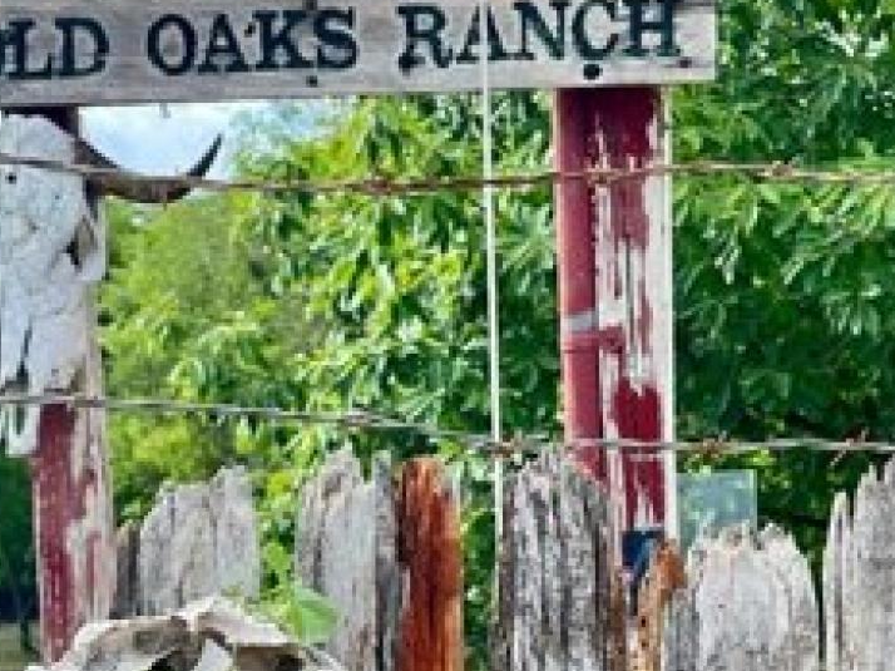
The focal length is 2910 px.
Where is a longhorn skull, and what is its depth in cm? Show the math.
Location: (21, 256)
Endpoints: (21, 116), (21, 452)
Span in the image = 452 - 116 = 336 px
Real span ~ 47.7 cm
Distance from the camera = focal length * real span / span in the image = 2910 * 47.7 / 336 = 413.1 cm
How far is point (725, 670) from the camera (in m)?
2.939
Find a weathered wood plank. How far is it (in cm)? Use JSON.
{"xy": [319, 43], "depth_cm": 410.5}
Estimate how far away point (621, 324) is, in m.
4.408
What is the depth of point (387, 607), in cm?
287.2
